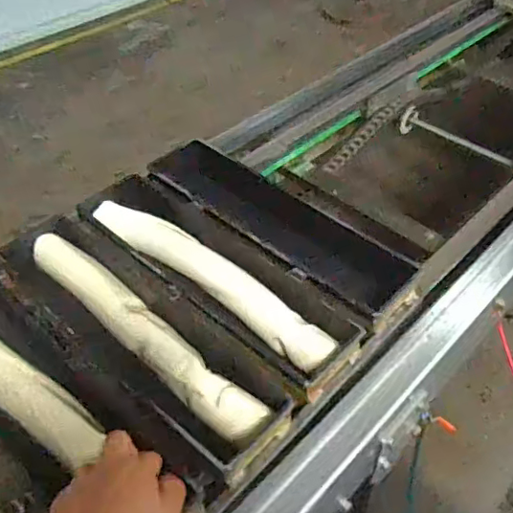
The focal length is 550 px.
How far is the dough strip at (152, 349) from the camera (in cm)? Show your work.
Opposite edges: (34, 240), (255, 431)
Actual size ≈ 31.1 cm
Size in pixels = sqrt((255 - 34)^2 + (431 - 240)^2) = 292 px
Distance = focal length * actual size / size in pixels = 550 * 31.1 / 292 = 58.6 cm
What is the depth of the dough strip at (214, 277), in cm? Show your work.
Opposite edges: (107, 201), (326, 359)
Actual size ≈ 31.5 cm
Size in pixels = sqrt((326 - 107)^2 + (359 - 201)^2) = 270 px
Distance = focal length * actual size / size in pixels = 550 * 31.5 / 270 = 64.2 cm
